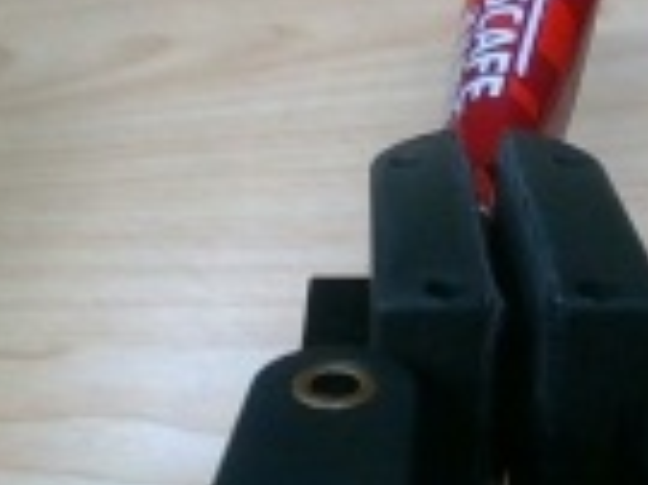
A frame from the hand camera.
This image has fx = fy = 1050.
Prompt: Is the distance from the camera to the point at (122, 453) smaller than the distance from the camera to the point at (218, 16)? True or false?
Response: true

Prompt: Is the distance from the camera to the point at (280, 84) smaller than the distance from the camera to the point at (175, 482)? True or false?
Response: false

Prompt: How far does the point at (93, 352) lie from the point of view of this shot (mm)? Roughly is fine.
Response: Depth: 235 mm.

